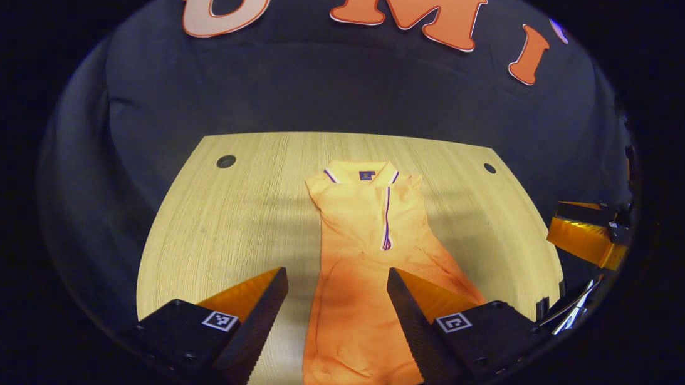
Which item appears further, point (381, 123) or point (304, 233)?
point (381, 123)

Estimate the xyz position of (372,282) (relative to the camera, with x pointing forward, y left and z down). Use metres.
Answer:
(0.309, -0.052, 0.175)

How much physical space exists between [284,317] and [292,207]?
248 mm

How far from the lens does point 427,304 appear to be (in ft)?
0.301

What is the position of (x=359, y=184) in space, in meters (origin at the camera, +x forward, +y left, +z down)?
(0.454, -0.039, -0.021)

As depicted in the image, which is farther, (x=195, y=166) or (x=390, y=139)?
(x=390, y=139)

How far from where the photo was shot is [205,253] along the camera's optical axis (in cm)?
30.7

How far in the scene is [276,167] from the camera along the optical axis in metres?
0.494

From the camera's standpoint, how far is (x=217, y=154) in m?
0.517

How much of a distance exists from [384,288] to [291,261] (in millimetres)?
171

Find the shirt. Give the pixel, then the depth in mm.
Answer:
(363, 253), 348 mm

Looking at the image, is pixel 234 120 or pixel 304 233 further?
pixel 234 120

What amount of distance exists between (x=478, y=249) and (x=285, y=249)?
40.9cm

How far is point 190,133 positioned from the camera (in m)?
0.506

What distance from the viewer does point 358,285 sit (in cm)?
30.5

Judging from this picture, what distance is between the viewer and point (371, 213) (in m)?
0.404

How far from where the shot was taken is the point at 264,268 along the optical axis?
12.23 inches

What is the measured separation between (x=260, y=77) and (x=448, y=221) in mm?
603

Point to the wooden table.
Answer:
(238, 210)
